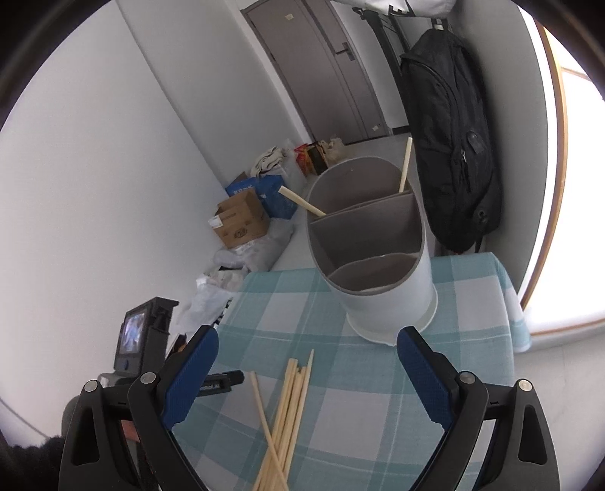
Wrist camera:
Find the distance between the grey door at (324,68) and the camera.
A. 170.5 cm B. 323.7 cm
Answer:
A
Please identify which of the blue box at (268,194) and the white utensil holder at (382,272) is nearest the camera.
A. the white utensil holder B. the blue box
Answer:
A
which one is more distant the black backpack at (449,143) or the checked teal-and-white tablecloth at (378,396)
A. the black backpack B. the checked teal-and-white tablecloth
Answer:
A
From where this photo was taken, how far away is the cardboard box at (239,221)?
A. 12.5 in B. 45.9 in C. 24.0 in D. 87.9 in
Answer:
B
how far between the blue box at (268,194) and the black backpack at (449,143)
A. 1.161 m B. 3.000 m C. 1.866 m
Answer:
A
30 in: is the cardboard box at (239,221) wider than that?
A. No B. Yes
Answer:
A
